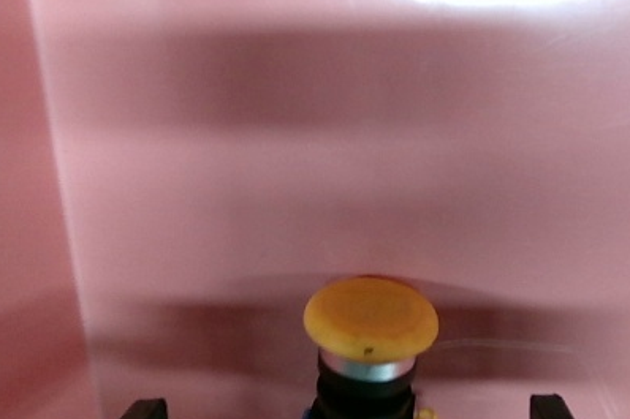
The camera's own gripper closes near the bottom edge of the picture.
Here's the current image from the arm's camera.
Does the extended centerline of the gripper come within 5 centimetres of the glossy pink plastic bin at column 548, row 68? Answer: no
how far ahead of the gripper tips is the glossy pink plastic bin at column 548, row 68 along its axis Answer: Close to 0.021 metres.
